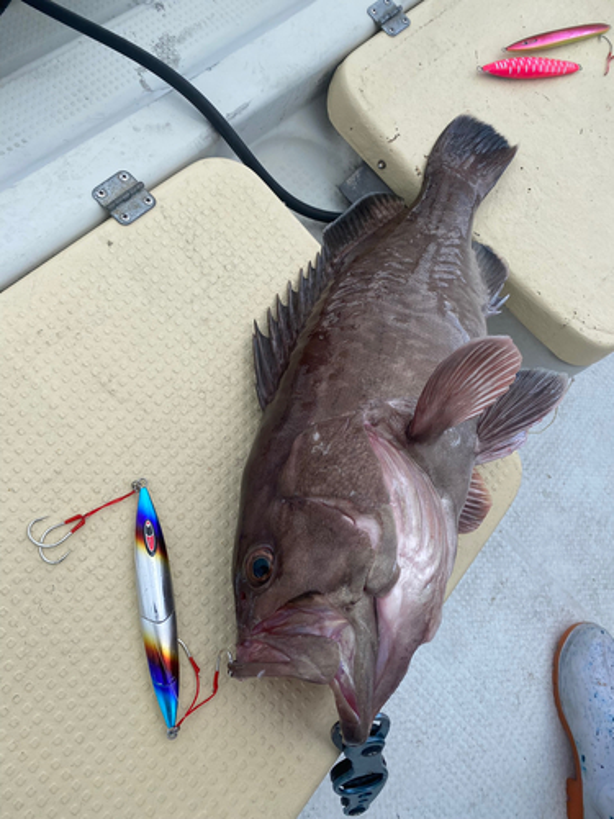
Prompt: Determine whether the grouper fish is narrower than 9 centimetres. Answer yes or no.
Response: no

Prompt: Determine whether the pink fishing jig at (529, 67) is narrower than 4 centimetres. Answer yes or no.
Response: yes

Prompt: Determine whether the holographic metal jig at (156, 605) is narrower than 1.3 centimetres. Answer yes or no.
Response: no

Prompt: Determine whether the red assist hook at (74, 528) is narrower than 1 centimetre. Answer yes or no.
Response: no

